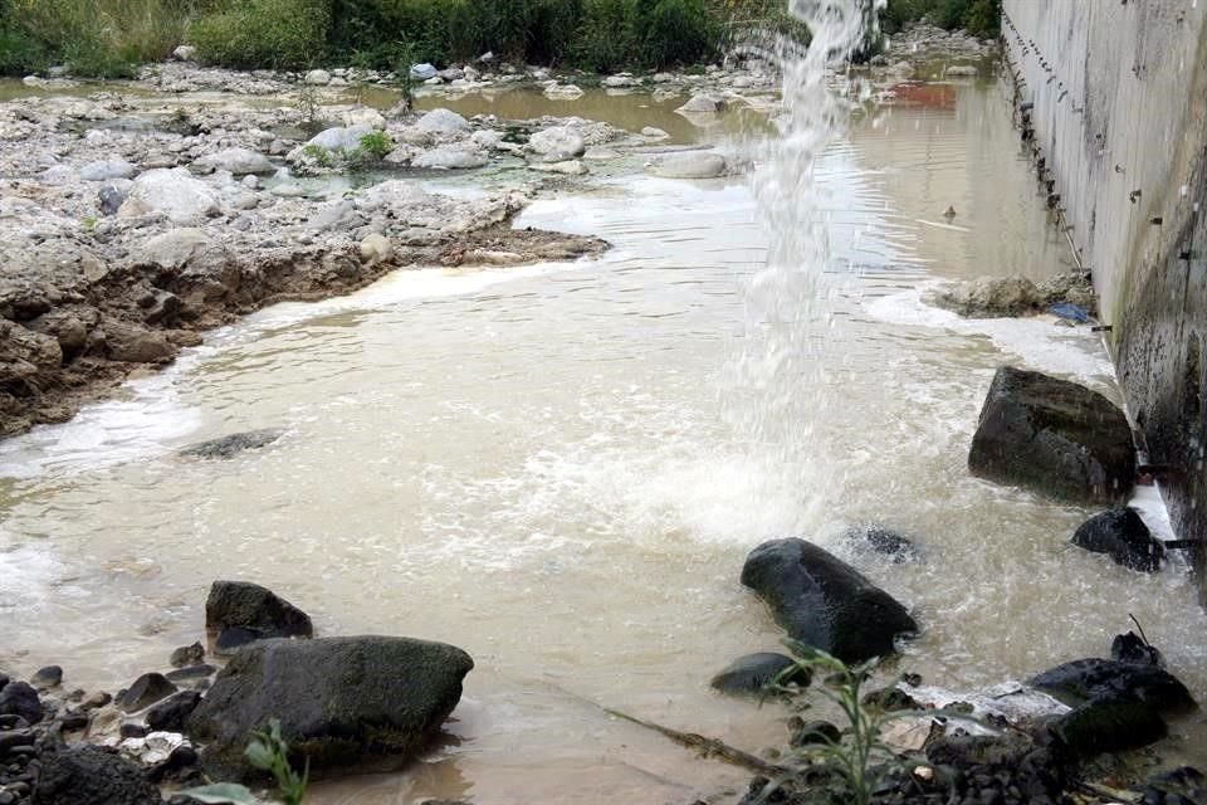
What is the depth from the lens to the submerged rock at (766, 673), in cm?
446.1
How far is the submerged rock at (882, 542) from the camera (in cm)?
563.3
